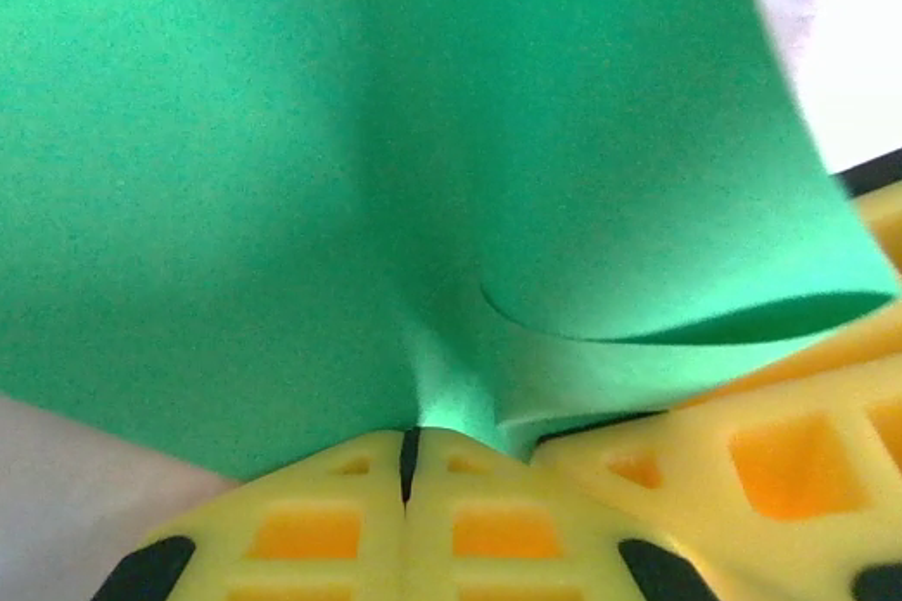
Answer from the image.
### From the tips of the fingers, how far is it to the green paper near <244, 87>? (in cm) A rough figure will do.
6 cm.

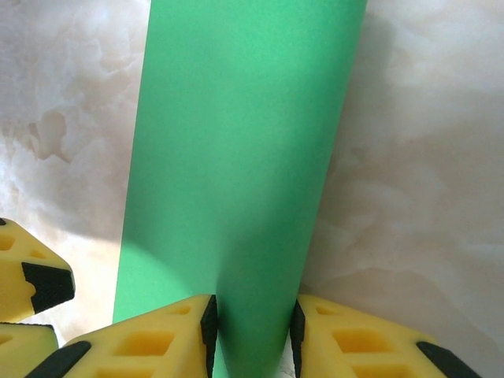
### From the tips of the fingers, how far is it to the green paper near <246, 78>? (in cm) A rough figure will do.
7 cm.

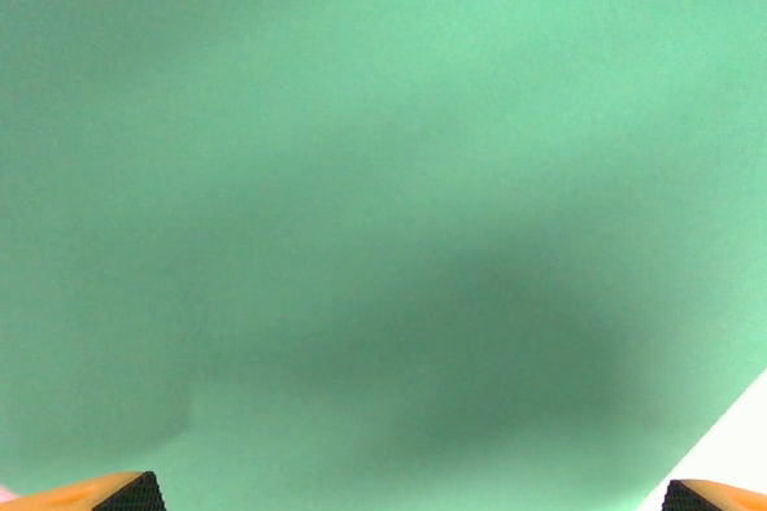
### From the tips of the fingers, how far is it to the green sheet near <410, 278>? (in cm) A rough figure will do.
4 cm.

